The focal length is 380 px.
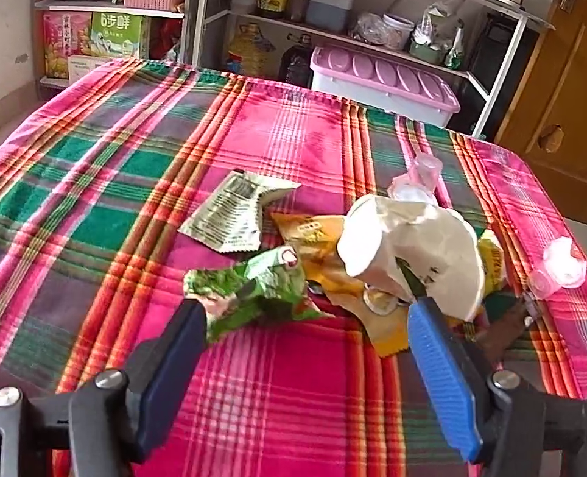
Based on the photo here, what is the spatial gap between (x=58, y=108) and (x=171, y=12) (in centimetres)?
90.9

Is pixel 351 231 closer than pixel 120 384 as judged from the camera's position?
No

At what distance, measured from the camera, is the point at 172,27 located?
1.11 metres

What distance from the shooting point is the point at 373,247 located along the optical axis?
19.6cm

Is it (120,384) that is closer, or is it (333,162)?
(120,384)

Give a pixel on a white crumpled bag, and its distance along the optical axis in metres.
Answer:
(418, 260), 0.206 metres

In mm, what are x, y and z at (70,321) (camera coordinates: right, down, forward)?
(-119, 47, 172)

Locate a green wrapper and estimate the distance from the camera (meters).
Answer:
(253, 293), 0.172 meters

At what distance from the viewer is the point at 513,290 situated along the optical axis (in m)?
0.26

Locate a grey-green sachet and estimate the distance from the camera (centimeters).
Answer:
[235,208], 26.2 centimeters

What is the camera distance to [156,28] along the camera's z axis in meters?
1.13

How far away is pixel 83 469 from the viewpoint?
0.158ft

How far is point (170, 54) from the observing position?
119.6 cm

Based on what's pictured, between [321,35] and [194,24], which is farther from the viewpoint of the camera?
[321,35]

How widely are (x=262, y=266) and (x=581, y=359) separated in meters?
0.25

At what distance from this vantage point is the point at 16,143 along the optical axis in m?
0.26

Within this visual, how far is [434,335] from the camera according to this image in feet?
0.32

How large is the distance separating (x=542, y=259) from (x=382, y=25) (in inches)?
47.95

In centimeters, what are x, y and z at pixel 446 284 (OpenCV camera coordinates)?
(8.9, 2.8, 20.6)

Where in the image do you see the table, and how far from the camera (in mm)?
(7,245), 192 mm

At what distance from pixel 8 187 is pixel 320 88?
42.43 inches
